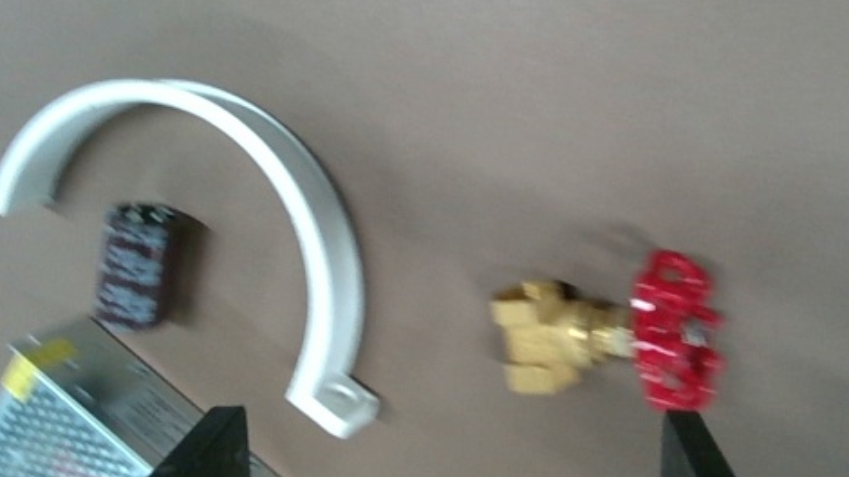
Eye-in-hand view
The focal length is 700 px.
1. If a laser pointer's dot moved from the white bracket to the dark cylindrical capacitor on a screen displaying this picture, would it travel left or right?
left
2. If a person described the white bracket as being to the left of the dark cylindrical capacitor here, did they make an error?
yes
